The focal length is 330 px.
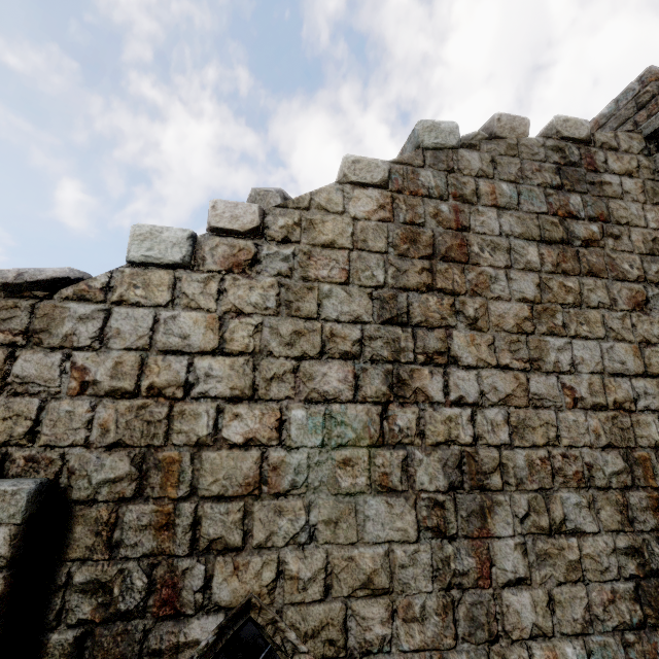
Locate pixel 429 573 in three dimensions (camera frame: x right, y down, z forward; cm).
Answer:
(105, 254, 344)

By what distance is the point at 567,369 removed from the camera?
4.38m

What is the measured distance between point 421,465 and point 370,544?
3.19ft

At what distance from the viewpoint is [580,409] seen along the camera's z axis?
14.0ft

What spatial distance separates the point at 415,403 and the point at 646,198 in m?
5.39

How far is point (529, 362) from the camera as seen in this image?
14.1ft

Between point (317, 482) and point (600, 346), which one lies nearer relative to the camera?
point (317, 482)

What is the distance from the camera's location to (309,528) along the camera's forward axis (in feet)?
10.9

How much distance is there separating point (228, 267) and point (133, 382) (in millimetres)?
1569

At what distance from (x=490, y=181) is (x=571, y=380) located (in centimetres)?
304

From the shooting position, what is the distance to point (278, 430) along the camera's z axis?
3.49 meters

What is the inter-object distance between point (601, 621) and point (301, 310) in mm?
4772

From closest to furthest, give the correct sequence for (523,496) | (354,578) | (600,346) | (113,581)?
(113,581), (354,578), (523,496), (600,346)

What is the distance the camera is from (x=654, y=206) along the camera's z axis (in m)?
5.41

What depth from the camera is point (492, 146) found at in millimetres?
5094

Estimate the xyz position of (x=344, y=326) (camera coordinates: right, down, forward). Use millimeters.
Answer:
(178, -31, 3930)

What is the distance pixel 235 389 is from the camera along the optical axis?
3.50 m

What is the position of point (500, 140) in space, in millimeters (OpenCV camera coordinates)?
(2683, -2957, 5156)

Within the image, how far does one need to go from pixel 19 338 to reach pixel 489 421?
202 inches

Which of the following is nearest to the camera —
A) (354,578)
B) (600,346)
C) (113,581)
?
(113,581)

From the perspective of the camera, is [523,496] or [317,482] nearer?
[317,482]

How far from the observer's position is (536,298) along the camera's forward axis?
4.57 m

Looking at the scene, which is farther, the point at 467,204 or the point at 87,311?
the point at 467,204
